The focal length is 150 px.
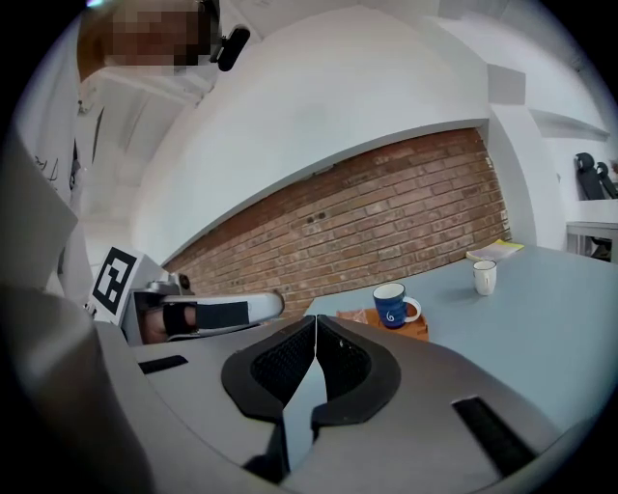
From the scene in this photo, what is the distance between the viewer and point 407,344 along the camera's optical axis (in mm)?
65

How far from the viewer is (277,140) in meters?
0.648

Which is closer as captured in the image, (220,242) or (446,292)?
(446,292)

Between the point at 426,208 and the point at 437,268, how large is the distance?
0.304m

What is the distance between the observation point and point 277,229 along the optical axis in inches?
33.92

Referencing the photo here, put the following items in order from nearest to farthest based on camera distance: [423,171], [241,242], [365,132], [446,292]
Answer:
[446,292] < [365,132] < [423,171] < [241,242]

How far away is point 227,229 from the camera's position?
998mm

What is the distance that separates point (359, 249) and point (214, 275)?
1.204m

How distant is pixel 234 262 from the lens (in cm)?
102.1

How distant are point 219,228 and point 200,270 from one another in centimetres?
55.7

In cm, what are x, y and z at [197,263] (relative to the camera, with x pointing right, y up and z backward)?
(-116.0, -16.8, -120.5)

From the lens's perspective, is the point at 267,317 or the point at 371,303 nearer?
the point at 267,317

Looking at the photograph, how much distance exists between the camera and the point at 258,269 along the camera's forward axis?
952mm

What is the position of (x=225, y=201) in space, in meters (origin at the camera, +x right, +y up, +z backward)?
(-0.560, 0.284, -0.804)

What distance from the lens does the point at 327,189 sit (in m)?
0.739

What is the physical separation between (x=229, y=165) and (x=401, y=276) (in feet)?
3.870

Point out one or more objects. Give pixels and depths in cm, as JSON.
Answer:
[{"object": "blue mug", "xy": [391, 304], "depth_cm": 27.7}]

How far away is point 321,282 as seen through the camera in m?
0.818
